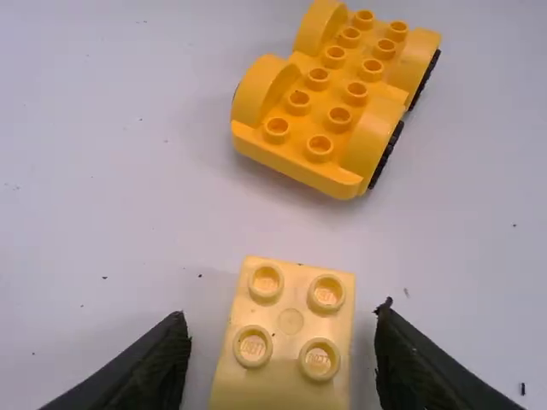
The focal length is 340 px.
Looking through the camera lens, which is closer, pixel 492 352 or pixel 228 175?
pixel 492 352

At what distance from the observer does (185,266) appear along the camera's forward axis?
0.113 m

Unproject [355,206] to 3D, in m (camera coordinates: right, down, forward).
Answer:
(0.029, -0.001, 0.127)

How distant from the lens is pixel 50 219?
0.393 ft

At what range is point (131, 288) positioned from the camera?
0.355 ft

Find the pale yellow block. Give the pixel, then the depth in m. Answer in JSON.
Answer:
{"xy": [291, 320], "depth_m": 0.085}

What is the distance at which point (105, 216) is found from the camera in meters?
0.121

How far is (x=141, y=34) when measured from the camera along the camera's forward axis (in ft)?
0.577

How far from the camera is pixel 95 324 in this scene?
10.2cm

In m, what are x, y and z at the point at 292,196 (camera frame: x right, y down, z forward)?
(0.005, -0.004, 0.128)

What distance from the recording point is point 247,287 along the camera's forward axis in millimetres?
89

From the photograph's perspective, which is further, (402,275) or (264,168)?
(264,168)

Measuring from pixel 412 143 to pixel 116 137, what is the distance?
0.126 meters

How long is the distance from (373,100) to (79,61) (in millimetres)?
146

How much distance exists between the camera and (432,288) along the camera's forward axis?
0.112 meters

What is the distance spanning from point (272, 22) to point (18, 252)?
0.534ft

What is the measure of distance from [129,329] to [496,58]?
21.3 centimetres

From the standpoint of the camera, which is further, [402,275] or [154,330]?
[402,275]
